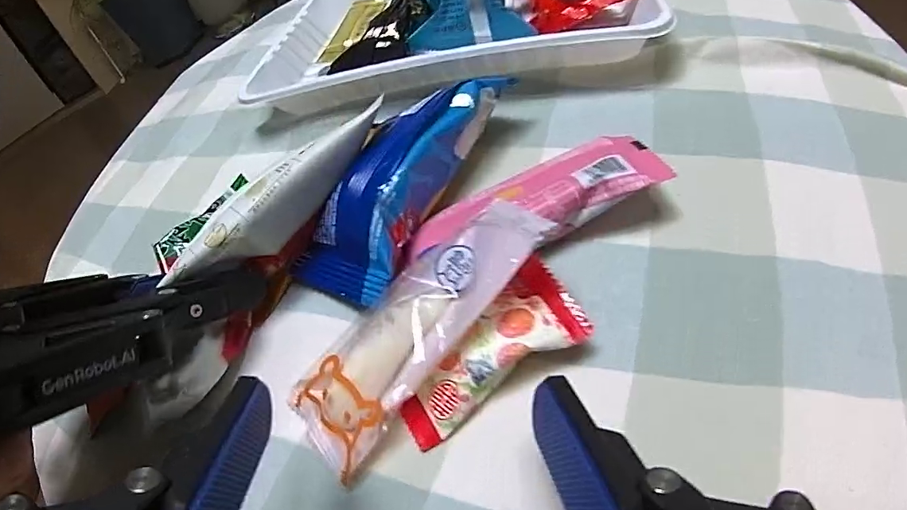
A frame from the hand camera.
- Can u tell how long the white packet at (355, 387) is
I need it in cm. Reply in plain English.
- 11.3 centimetres.
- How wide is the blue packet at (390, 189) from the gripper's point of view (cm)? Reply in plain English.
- 3.9 centimetres wide.
